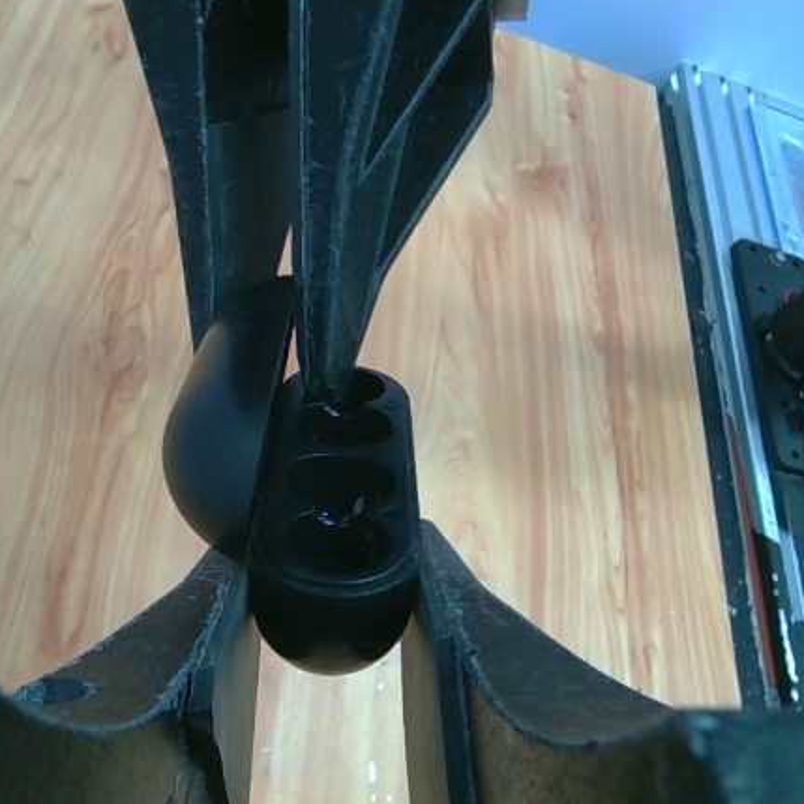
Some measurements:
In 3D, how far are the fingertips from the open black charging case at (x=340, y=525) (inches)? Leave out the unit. 1.1
